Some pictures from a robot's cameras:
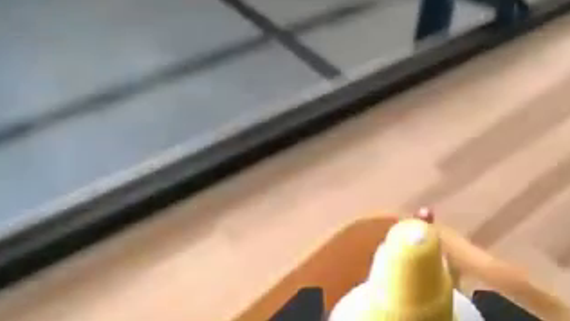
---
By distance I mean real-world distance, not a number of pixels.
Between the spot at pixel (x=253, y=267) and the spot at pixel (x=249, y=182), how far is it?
The Euclidean distance from the spot at pixel (x=249, y=182) to the spot at pixel (x=253, y=267) measures 2.7 inches.
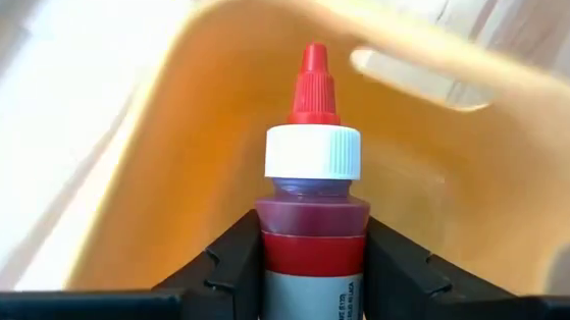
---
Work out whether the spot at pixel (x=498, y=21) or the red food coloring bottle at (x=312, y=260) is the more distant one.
Between the spot at pixel (x=498, y=21) and the red food coloring bottle at (x=312, y=260), the one lying at greater depth is the spot at pixel (x=498, y=21).
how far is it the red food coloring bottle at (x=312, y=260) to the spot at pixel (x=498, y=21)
The distance separating the red food coloring bottle at (x=312, y=260) and the spot at pixel (x=498, y=21) is roughly 7.2 inches.
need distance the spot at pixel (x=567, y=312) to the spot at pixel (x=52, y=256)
The real-world distance between the spot at pixel (x=567, y=312) and the spot at pixel (x=52, y=256) is approximately 7.1 inches.
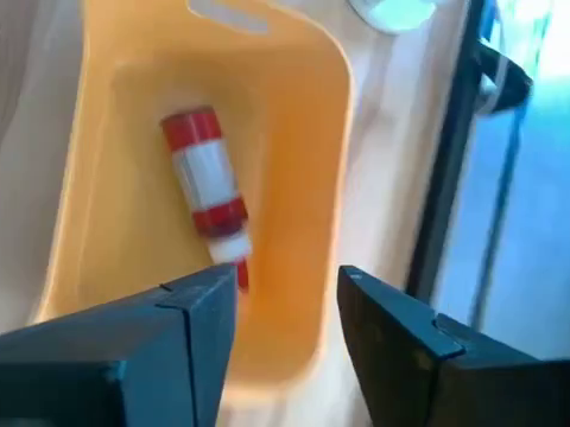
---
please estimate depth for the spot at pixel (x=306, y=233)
Relative to the camera, the spot at pixel (x=306, y=233) sits at a depth of 9.4 inches.
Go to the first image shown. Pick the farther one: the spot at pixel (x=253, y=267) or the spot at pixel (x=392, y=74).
Of the spot at pixel (x=253, y=267) and the spot at pixel (x=392, y=74), the camera is farther from the spot at pixel (x=392, y=74).
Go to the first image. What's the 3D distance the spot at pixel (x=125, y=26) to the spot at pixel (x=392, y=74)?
The actual distance between the spot at pixel (x=125, y=26) and the spot at pixel (x=392, y=74) is close to 76.1 inches.
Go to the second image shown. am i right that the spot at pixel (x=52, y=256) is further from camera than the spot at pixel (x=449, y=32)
No
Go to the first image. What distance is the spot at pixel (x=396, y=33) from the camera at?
Seen from the camera, the spot at pixel (x=396, y=33) lies at a depth of 86.8 inches.
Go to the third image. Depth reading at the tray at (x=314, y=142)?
In camera coordinates, the tray at (x=314, y=142) has a depth of 9.5 inches.
